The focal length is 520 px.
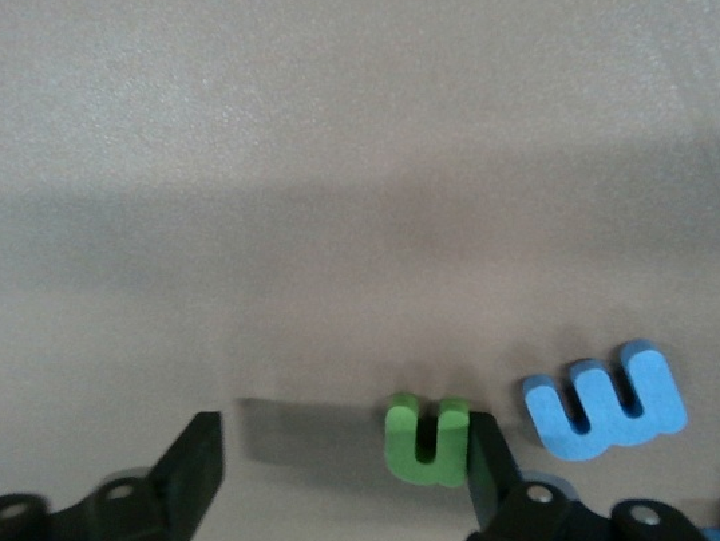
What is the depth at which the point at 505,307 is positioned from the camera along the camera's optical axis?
14.0 centimetres

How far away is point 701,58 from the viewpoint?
4.62 inches

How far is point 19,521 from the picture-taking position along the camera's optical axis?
10.2 centimetres

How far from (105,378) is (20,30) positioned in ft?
0.349

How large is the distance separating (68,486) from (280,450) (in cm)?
8.0

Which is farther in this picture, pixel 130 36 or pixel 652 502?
pixel 130 36

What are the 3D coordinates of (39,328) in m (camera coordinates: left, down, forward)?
(0.103, 0.019, 0.170)

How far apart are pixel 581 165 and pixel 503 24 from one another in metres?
0.040

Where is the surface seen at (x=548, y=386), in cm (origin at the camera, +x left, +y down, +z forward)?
(-5.0, 3.1, 13.7)

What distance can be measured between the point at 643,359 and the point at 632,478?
0.040 meters

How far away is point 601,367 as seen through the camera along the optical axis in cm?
13.5

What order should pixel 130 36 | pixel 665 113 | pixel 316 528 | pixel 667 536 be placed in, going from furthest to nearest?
pixel 316 528 → pixel 130 36 → pixel 665 113 → pixel 667 536

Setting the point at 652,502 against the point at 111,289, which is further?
the point at 111,289

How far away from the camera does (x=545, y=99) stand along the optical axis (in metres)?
0.126

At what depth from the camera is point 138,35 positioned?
0.142 m

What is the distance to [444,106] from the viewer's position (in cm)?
13.1

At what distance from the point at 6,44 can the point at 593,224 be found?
171 millimetres

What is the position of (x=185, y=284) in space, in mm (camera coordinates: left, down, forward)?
(52, 4, 156)

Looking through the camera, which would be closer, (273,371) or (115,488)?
(115,488)

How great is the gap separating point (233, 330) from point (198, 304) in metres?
0.013

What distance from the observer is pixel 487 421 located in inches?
5.79

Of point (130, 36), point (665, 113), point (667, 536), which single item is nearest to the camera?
point (667, 536)

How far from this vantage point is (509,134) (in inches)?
5.10
